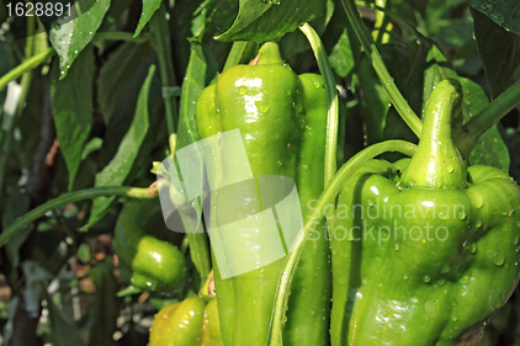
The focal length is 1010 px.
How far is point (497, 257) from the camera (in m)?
0.390
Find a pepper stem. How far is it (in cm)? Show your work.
Pixel: (439, 142)
Edges: (431, 187), (450, 80)
Size in the image = √((450 - 431)² + (187 - 80)²) = 109 px
True size ≈ 4.2 cm
Depth = focal length · true size / size in the image = 1010 · 4.2 / 109 = 38.9 cm
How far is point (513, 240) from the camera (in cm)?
38.9
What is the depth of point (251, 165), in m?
0.399
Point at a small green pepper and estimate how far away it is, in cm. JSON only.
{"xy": [420, 269], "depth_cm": 38.9}
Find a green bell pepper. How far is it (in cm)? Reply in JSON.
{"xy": [297, 156], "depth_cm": 41.1}
